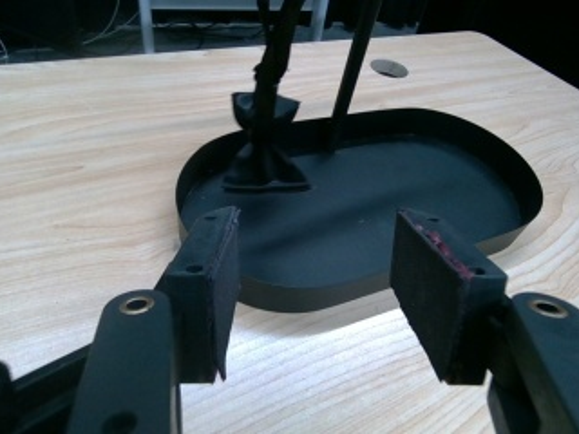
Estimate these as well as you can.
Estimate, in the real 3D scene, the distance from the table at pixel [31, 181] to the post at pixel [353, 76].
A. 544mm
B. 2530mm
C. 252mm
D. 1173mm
C. 252mm
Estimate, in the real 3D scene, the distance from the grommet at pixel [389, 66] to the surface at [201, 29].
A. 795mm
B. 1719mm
B. 1719mm
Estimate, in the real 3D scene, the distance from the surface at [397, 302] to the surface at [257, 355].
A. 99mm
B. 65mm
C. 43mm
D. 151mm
A. 99mm
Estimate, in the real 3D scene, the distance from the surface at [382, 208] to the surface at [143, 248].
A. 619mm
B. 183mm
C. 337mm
B. 183mm
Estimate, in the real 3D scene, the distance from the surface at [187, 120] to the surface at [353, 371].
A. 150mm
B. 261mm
B. 261mm
